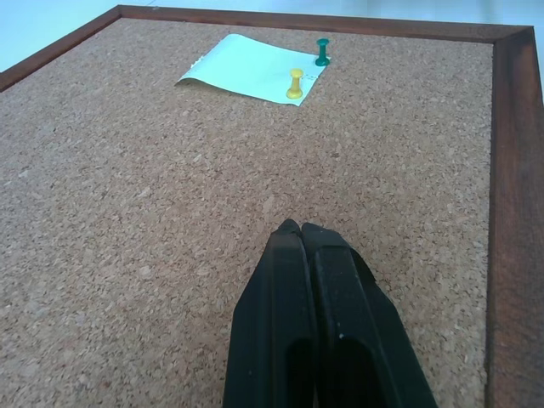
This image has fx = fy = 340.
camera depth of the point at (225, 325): 0.092 m
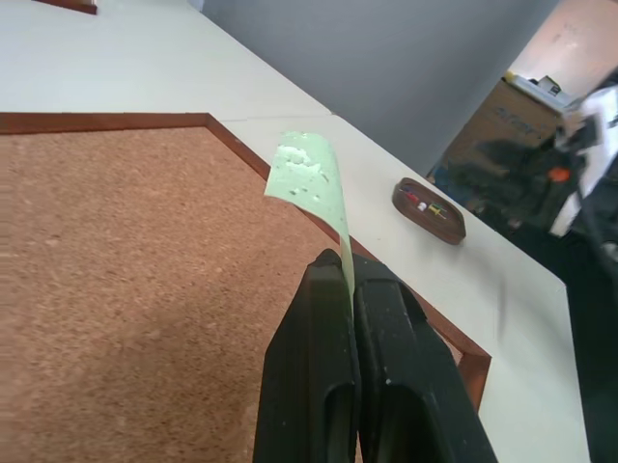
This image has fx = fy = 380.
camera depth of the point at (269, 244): 0.234 m
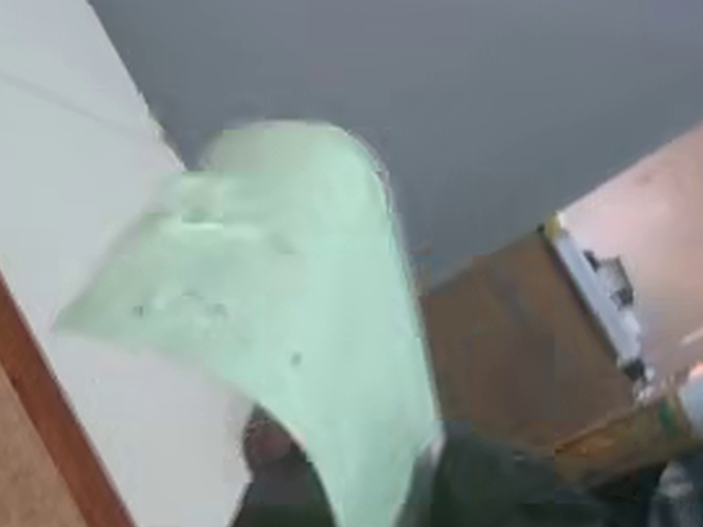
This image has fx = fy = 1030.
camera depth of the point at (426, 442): 0.090 m
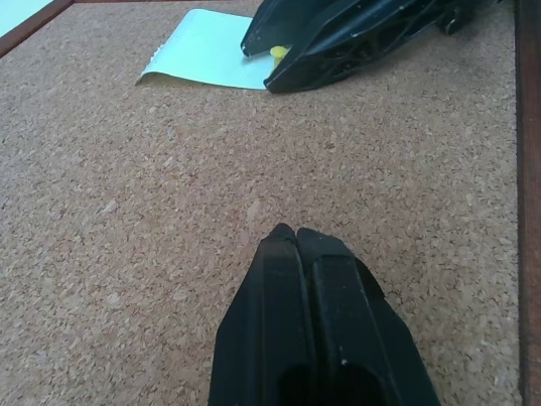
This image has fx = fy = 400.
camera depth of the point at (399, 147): 0.127 m
